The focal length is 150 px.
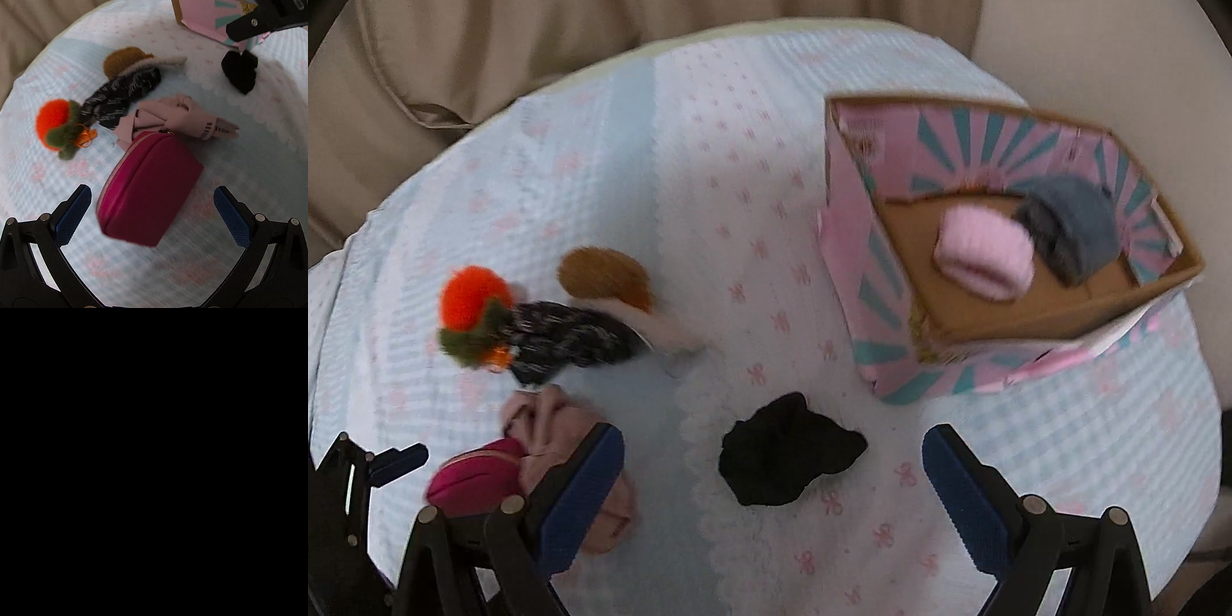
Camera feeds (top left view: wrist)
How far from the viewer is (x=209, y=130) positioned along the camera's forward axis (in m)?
0.139

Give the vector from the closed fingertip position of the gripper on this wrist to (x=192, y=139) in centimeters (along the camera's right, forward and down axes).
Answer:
(5.0, 5.0, -4.5)

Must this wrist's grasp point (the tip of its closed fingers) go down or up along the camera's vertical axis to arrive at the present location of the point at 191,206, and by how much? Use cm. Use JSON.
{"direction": "down", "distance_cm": 3.6}

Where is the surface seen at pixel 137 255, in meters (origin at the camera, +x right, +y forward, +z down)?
(-0.022, 0.165, 0.140)

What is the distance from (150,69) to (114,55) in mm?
62

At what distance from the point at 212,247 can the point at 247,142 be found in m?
0.138

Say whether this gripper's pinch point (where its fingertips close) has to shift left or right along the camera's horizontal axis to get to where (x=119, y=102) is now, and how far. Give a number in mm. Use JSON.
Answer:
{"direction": "left", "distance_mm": 50}

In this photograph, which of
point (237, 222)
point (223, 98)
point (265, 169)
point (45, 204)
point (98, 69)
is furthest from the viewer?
point (98, 69)

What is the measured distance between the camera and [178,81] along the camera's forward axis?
0.666 ft

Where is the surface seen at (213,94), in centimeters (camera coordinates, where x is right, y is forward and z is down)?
(8.5, 18.4, -8.4)

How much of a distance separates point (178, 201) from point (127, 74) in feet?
0.624

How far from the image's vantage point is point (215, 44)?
0.656ft

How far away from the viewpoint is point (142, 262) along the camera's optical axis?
0.528ft

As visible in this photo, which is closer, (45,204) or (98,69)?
(45,204)

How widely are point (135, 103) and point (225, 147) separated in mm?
143

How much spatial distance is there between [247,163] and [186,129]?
0.292 feet

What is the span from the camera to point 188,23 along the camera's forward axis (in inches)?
7.79

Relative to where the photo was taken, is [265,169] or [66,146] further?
[66,146]

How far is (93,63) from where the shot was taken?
11.55 inches

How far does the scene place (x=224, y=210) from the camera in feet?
0.300

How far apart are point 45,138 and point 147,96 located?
0.560 feet

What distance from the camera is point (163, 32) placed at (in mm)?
232

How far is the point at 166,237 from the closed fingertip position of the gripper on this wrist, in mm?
86

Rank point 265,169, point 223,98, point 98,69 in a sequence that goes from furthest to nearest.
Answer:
point 98,69 > point 223,98 > point 265,169

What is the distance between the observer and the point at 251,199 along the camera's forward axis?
5.53 inches

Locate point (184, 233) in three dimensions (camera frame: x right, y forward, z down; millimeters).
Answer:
(37, 159, 98)

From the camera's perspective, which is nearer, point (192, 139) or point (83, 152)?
point (192, 139)
